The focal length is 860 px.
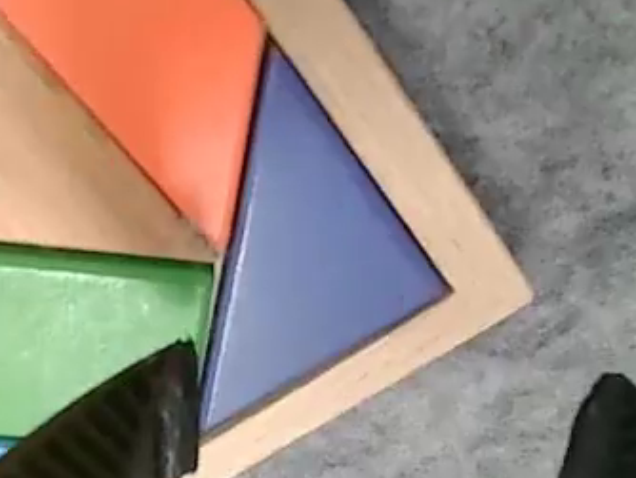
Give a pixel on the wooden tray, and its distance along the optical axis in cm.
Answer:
[334, 65], 12.2 cm

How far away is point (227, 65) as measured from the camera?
0.120m

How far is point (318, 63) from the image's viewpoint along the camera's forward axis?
0.399 feet

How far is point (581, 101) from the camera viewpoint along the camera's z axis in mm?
137

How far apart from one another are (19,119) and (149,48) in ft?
0.070

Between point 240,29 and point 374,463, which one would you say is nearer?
point 240,29

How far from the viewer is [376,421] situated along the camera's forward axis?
0.561ft

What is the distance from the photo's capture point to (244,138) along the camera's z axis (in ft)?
0.418

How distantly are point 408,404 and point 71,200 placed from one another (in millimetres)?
78

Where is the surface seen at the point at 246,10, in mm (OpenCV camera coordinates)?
(-10, -31, 115)

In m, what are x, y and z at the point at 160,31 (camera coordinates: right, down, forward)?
(-0.021, -0.028, 0.116)

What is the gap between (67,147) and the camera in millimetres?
123

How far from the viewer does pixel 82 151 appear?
0.406 feet

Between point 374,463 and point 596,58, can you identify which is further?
point 374,463

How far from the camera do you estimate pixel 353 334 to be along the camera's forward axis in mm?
151

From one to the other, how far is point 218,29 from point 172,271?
0.040 meters

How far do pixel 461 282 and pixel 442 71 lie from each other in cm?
3.6
